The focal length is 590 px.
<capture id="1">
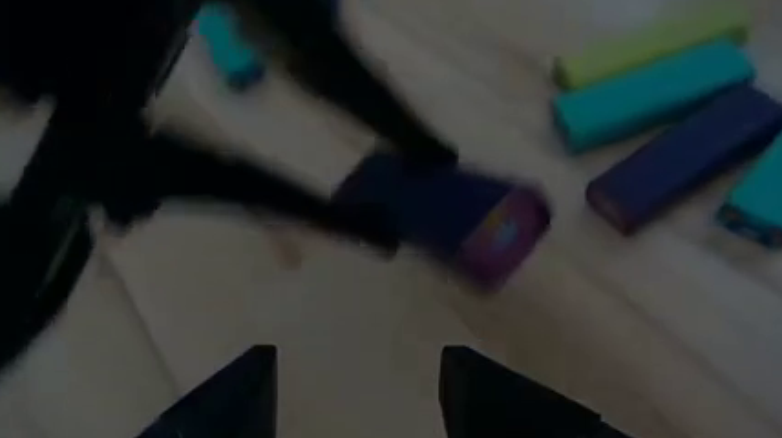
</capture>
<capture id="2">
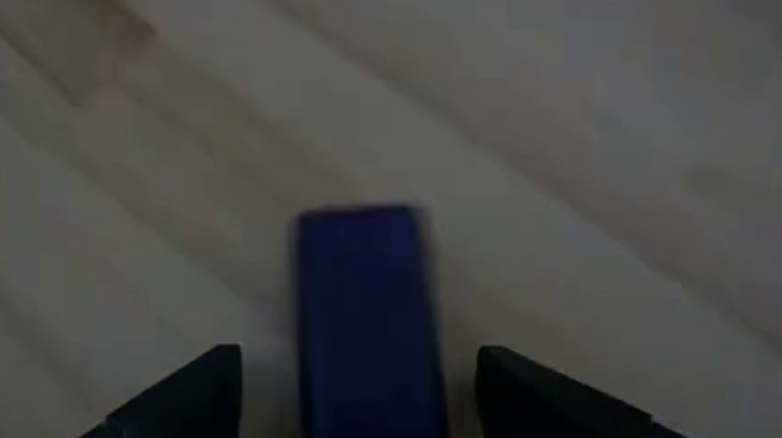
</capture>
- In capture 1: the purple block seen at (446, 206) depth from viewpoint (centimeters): 13.9
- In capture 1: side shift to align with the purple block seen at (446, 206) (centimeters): 2.2 to the right
